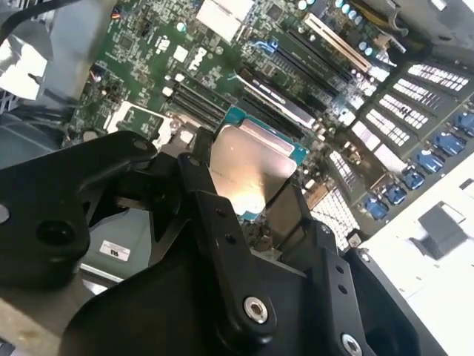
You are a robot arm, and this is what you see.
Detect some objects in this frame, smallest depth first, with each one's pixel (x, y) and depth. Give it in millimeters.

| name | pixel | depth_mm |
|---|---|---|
| black RAM module | [296, 111] | 278 |
| green motherboard | [158, 62] | 319 |

